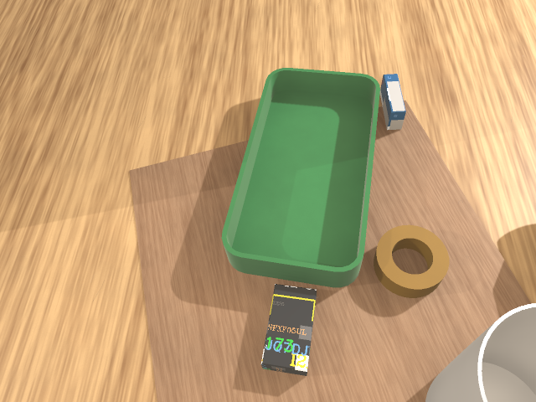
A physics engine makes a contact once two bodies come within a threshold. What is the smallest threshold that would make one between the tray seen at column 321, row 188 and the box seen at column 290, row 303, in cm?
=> 1
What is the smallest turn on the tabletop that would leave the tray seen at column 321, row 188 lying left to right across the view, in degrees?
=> 79
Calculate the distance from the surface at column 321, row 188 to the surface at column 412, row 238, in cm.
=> 9
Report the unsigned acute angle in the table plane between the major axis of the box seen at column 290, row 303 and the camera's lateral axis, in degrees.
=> 80
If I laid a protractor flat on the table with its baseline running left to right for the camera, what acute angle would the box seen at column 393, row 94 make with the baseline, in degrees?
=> 90
